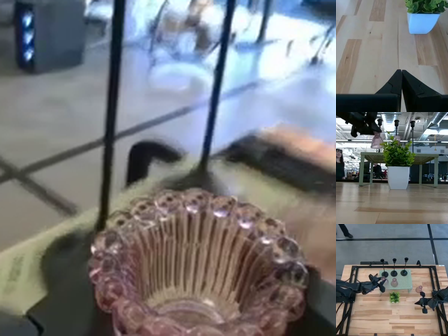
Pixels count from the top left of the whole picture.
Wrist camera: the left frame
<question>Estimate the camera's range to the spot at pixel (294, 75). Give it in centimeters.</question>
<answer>445 cm from the camera.</answer>
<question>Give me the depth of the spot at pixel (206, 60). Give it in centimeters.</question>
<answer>It's roughly 461 cm from the lens.</answer>
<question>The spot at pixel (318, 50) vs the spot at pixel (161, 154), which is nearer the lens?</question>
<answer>The spot at pixel (161, 154).</answer>
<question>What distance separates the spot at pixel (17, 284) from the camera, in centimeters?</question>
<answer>Looks like 27 cm.</answer>
